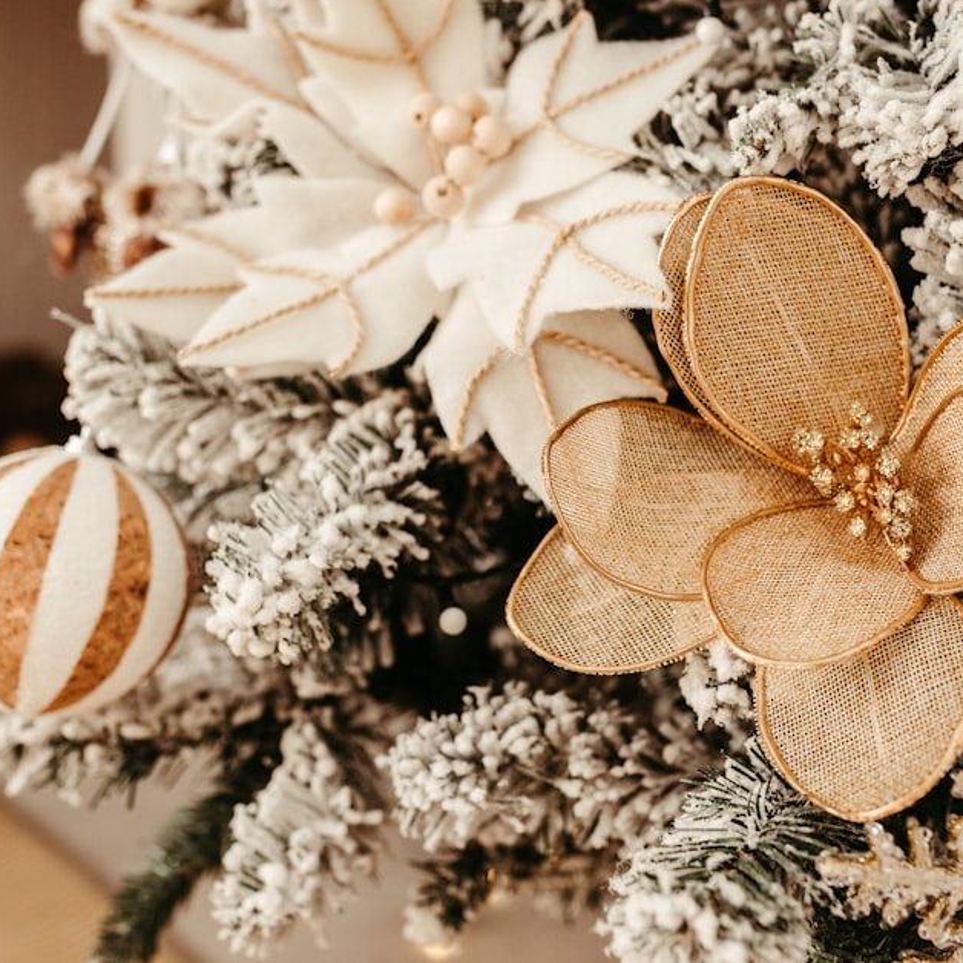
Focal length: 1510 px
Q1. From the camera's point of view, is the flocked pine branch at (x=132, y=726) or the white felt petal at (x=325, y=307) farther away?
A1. My answer is the flocked pine branch.

